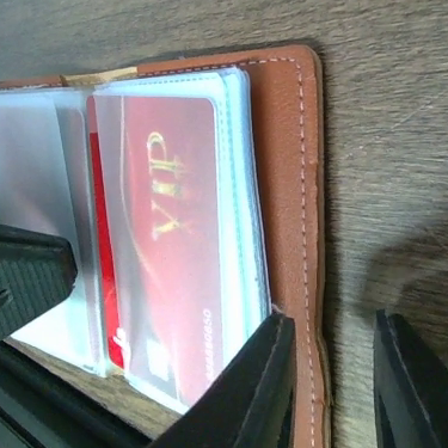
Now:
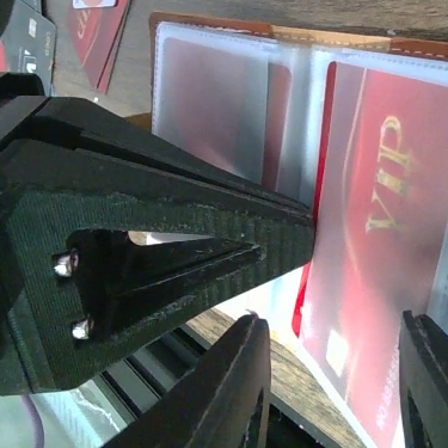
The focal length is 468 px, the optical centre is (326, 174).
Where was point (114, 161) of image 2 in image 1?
out of view
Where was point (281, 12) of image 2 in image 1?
[97, 53]
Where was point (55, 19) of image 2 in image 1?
out of view
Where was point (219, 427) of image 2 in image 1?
on the gripper
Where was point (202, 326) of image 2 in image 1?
[83, 381]
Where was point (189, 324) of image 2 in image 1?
[71, 381]
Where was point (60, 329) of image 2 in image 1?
out of view
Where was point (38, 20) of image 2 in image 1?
out of view
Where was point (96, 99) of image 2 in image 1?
out of view
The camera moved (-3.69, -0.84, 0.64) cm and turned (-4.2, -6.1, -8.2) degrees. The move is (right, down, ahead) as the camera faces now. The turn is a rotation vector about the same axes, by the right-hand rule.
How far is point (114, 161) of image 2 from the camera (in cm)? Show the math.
In image 1: out of view, so can't triangulate
Depth ≈ 11.3 cm
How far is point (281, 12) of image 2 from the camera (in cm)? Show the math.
In image 1: (97, 53)
Lens distortion: small
With the camera's turn undone = (97, 53) rotated by (4.2, 6.1, 8.2) degrees = (172, -6)
Shift in x = 172 - 281 = -109 px
Pixels from centre = 172 - 326 = -154 px
Depth = (focal length * move right - pixels from centre * move ahead) / shift = (468 * (-3.69) - (-154) * 0.64) / (-109) = (-1726.92 - (-98.56)) / (-109) = -1628.36 / (-109) = 14.9 cm
